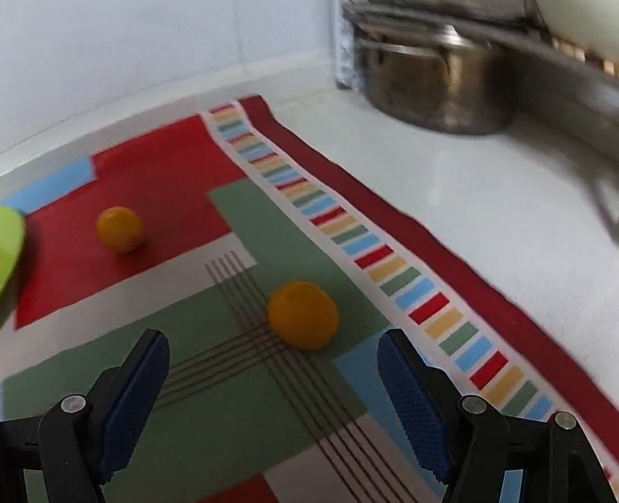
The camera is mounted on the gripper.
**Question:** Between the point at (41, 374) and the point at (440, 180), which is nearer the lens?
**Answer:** The point at (41, 374).

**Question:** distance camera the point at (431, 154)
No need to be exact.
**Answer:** Approximately 31 cm.

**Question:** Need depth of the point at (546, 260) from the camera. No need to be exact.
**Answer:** Approximately 21 cm.

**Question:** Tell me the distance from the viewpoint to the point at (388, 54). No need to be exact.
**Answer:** Approximately 31 cm.

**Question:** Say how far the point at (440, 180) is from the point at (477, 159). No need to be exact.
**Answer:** Approximately 7 cm.

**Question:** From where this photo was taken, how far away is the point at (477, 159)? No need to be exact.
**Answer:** Approximately 30 cm.

